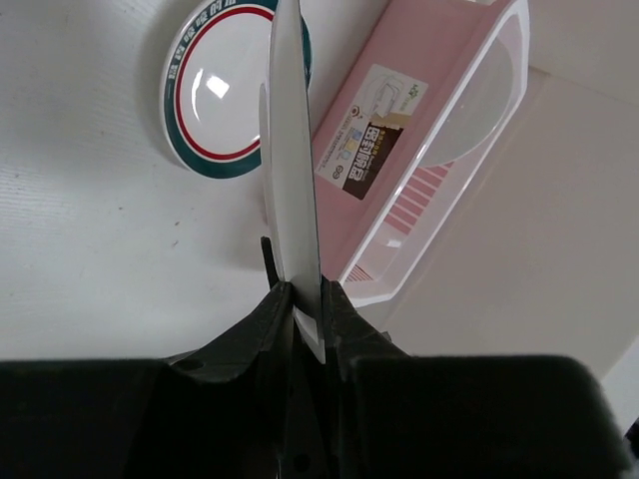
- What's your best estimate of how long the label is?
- 0.148 meters
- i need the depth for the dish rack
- 0.445 meters
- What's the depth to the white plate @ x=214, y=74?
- 0.344 meters
